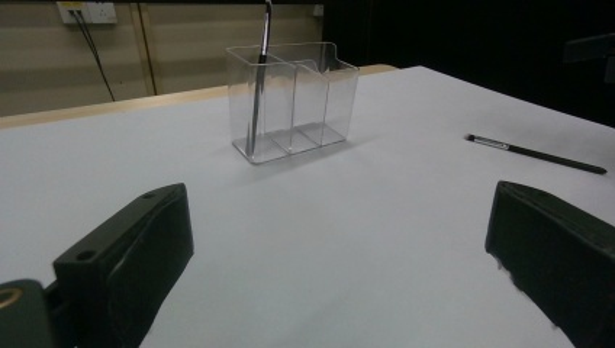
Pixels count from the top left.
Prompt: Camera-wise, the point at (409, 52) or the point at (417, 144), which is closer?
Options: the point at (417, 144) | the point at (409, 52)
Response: the point at (417, 144)

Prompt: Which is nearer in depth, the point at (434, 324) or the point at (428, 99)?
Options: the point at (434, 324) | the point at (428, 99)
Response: the point at (434, 324)

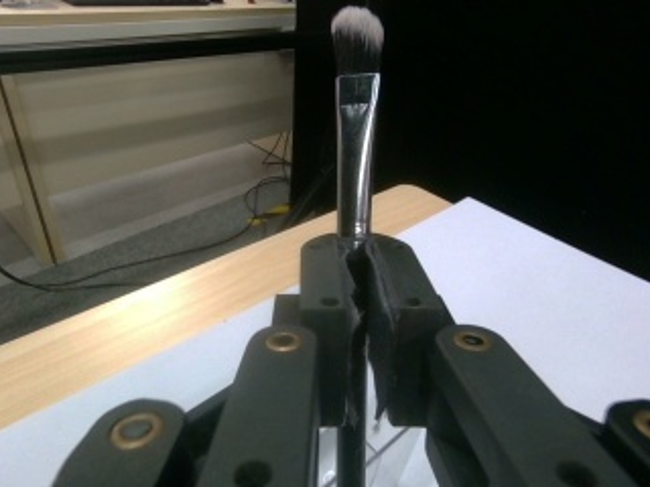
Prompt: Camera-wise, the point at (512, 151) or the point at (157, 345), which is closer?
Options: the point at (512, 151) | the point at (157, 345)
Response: the point at (157, 345)

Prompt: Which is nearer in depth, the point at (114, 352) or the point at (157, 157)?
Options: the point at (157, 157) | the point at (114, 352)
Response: the point at (114, 352)

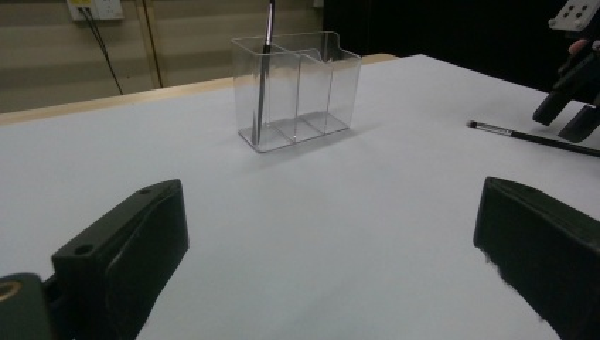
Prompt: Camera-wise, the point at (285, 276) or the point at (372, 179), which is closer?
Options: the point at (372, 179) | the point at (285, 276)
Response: the point at (285, 276)

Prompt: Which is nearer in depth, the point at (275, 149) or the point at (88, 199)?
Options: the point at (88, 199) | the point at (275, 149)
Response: the point at (88, 199)

